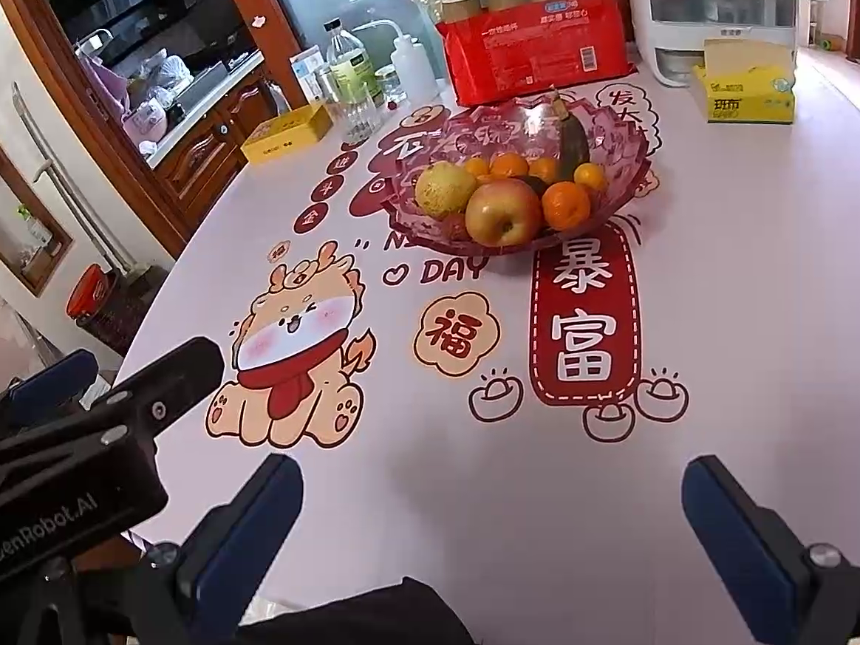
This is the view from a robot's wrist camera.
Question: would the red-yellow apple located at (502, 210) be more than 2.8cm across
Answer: Yes.

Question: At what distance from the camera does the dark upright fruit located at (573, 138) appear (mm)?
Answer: About 442mm.

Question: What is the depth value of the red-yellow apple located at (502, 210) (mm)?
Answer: The camera is 368mm from the red-yellow apple located at (502, 210).

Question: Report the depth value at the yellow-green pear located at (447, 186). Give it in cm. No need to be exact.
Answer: The camera is 41cm from the yellow-green pear located at (447, 186).

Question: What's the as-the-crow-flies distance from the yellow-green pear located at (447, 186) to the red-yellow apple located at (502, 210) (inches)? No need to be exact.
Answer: About 3in apart.

